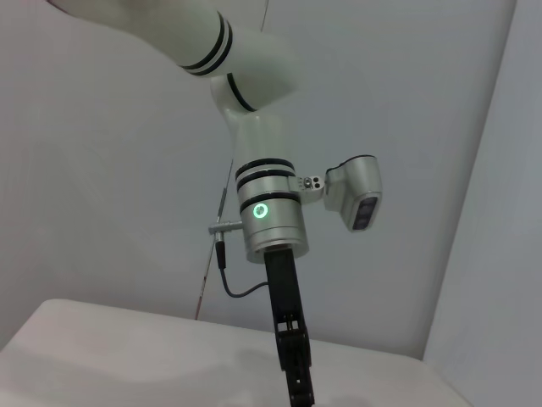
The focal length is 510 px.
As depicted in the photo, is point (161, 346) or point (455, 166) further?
point (455, 166)

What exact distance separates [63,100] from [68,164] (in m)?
0.09

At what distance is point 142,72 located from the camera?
71.9 cm

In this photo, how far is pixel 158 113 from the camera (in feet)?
2.40

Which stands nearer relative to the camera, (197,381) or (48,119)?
(197,381)

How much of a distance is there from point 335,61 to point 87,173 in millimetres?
390

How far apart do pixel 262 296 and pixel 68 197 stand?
1.050ft

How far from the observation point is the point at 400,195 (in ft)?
2.58

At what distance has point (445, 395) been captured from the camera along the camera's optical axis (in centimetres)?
72.0

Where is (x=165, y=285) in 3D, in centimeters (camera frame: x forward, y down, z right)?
(77.8, 12.1, -16.9)

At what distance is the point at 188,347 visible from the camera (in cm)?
66.9

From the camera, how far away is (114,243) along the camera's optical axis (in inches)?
29.93

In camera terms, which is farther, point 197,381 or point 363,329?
point 363,329

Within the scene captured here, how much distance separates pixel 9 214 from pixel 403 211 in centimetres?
58.0

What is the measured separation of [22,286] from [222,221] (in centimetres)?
30.8

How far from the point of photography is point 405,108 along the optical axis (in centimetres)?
76.3

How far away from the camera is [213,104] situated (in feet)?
2.41

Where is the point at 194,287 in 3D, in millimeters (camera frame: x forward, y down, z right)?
(782, 126, -126)

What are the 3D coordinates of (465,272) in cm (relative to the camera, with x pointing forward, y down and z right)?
(76.0, 9.9, 27.7)

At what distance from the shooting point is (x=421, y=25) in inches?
29.28

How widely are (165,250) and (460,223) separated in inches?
17.77
